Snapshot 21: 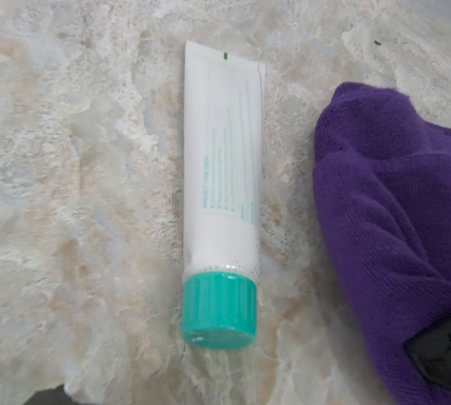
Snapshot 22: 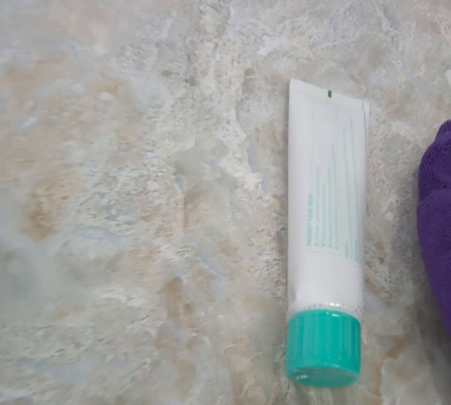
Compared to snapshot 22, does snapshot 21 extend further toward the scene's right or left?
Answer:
right
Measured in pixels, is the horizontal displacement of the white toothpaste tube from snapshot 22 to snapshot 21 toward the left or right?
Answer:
left
